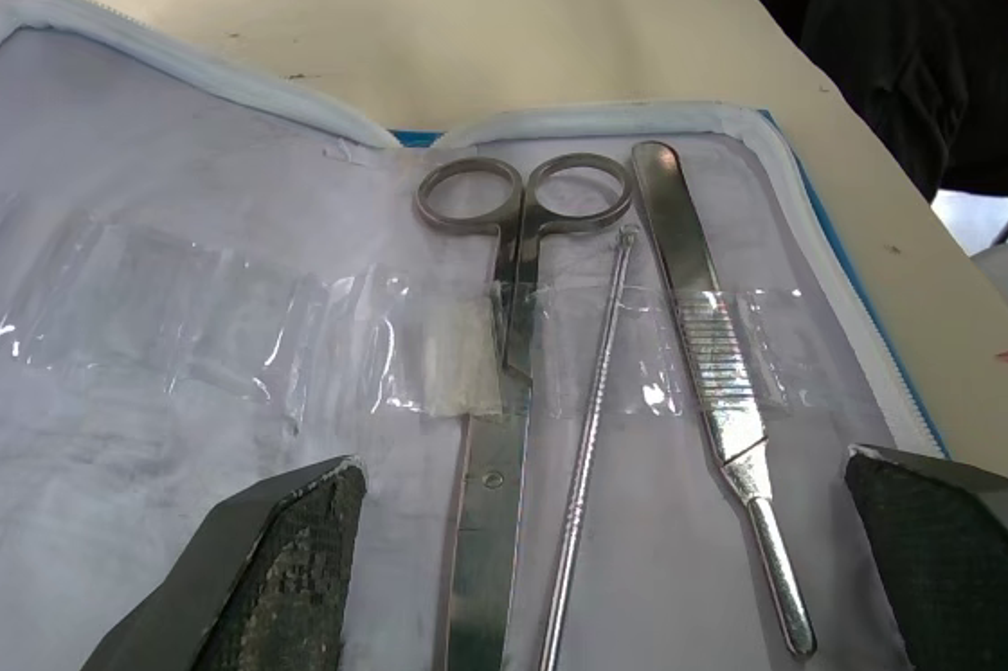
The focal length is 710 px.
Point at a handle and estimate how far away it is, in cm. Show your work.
Pixel: (780, 572)
Edge pixels: (755, 497), (805, 656)
Size in the image = √((805 - 755)² + (656 - 497)²) = 167 px
Real size ≈ 2.3 cm
Distance from the camera = focal length × real size / size in the image = 710 × 2.3 / 167 = 9.8 cm
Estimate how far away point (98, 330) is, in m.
0.111
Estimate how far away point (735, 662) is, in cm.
8.7
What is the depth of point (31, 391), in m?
0.102
